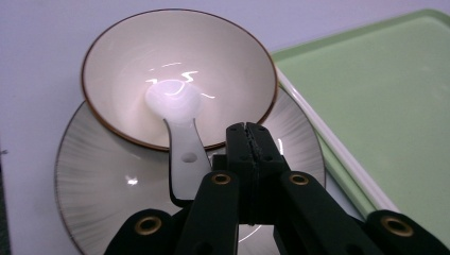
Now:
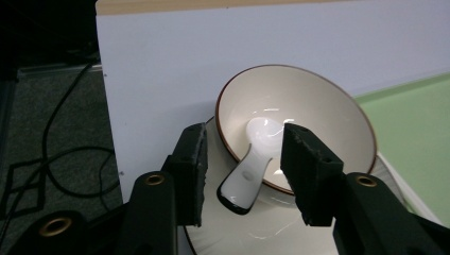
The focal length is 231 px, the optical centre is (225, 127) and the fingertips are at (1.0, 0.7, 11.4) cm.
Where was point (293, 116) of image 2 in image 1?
[195, 67]
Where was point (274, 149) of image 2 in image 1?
[186, 108]
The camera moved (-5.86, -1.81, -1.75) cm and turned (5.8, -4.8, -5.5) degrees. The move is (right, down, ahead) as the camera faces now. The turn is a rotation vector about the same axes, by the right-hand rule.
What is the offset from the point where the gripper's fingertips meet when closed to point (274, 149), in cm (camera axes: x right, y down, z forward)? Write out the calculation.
In image 1: (186, 108)
Lens distortion: small
Corrected for the turn = (186, 108) rotated by (-5.8, 4.8, 5.5) degrees = (207, 129)
Shift in x = 207 - 274 = -67 px
Pixels from centre = 207 - 225 = -18 px
Depth = (focal length * move right - pixels from centre * move ahead) / shift = (231 * (-5.86) - (-18) * (-1.75)) / (-67) = (-1353.66 - 31.5) / (-67) = -1385.16 / (-67) = 20.7 cm
Right of the camera = (x - centre x) * depth / focal length = (274 - 225) * 20.7 / 231 = 4.4 cm
Down from the camera = (y - centre y) * depth / focal length = (149 - 127) * 20.7 / 231 = 2.0 cm
Offset = (right, down, depth) - fingertips = (4.4, 2.0, 20.7) - (1.0, 0.7, 11.4) = (3.4, 1.3, 9.3) cm
Would the fingertips close on that exact spot? no
